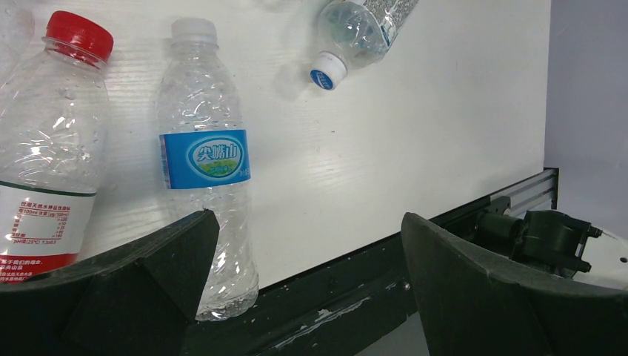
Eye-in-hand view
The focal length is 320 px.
Name the horizontal side of the gripper, as seen in the picture, where the blue-and-white label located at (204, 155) is.
left
Horizontal centring check: should the bottle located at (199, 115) move left or right, with the camera held still?
right
